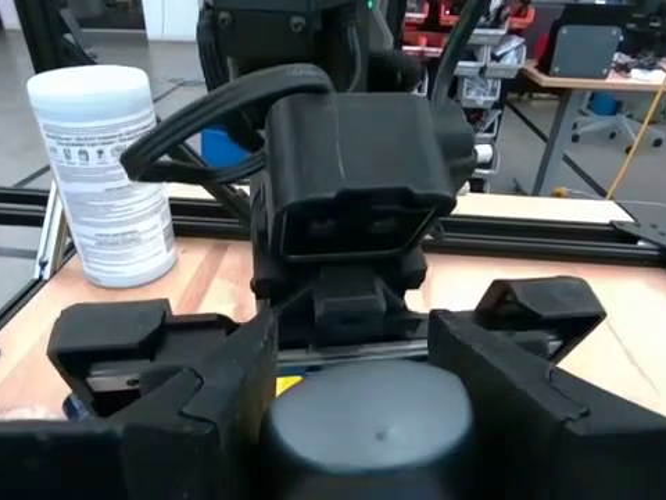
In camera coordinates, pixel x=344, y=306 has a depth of 0.147 meters.
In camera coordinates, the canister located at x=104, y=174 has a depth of 0.409 meters.
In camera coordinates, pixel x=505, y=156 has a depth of 3.103 meters.
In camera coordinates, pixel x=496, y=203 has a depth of 0.674 meters.
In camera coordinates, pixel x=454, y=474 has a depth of 0.066 meters.
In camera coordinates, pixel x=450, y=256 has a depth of 0.564 meters.
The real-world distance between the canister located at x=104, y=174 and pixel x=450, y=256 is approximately 0.399 meters.
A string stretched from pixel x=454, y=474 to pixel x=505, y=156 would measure 3.315 meters.
